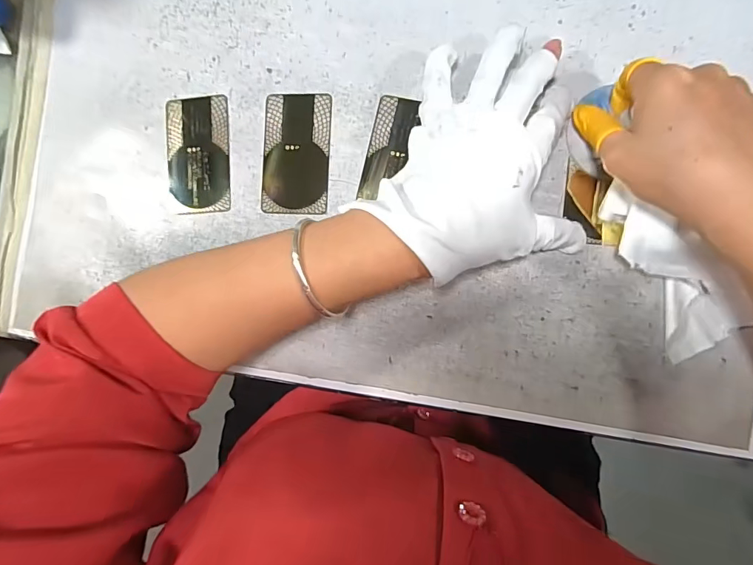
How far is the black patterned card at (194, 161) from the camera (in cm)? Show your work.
Endpoints: (196, 97), (200, 213)
Real size ~ 8.6 cm
Apparent size = sqrt((200 - 196)**2 + (213 - 97)**2) = 116 px
Focal length ~ 440 px
Distance = focal length * real size / apparent size = 440 * 8.6 / 116 = 32.6 cm
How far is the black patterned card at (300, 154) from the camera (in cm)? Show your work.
Endpoints: (298, 93), (293, 215)
Real size ~ 8.6 cm
Apparent size = sqrt((298 - 293)**2 + (215 - 93)**2) = 122 px
Distance = focal length * real size / apparent size = 440 * 8.6 / 122 = 31.0 cm
